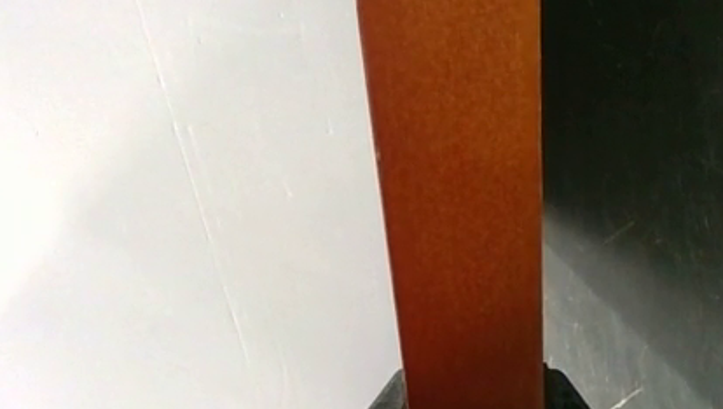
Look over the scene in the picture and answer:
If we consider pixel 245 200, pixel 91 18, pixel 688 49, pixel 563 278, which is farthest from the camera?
pixel 245 200

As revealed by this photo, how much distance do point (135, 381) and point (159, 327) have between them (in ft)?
0.229

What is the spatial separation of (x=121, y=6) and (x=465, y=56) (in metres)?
0.639

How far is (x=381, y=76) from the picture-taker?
9.6 centimetres

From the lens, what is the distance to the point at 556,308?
1.571ft

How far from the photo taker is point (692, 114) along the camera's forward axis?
0.879 ft

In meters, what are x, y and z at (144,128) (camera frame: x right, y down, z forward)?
(-0.186, -0.064, 0.720)

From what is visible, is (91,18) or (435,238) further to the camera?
(91,18)

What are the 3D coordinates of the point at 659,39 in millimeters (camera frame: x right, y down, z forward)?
(115, -64, 285)

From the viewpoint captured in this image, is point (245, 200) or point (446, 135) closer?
point (446, 135)

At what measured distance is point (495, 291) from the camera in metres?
0.104

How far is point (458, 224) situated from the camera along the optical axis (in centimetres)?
10.1

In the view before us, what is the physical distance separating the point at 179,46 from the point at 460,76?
636mm

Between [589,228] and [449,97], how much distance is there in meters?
0.320

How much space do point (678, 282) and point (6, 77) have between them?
0.586 m

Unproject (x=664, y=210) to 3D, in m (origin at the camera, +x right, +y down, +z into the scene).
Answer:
(0.127, 0.002, 0.304)

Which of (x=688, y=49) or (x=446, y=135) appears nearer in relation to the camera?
(x=446, y=135)

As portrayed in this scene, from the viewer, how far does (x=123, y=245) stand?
0.761 m

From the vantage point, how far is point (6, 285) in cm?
76.0

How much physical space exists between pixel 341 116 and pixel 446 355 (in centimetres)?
63.6

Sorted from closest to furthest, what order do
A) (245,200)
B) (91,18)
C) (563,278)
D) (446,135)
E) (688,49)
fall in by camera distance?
1. (446,135)
2. (688,49)
3. (563,278)
4. (91,18)
5. (245,200)

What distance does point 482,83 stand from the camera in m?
0.094

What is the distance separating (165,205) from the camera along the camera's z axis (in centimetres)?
75.0
